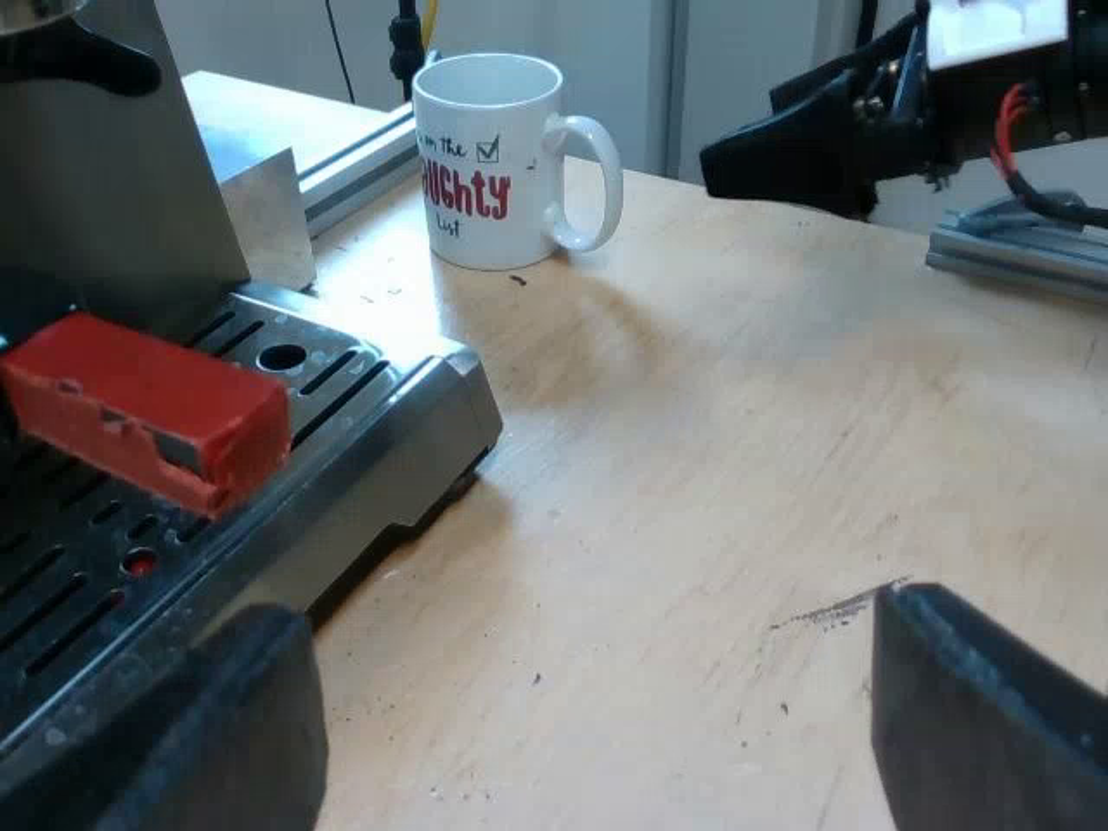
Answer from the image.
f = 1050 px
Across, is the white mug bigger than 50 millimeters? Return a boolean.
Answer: true
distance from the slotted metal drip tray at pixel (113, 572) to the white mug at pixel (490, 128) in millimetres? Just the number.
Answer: 312
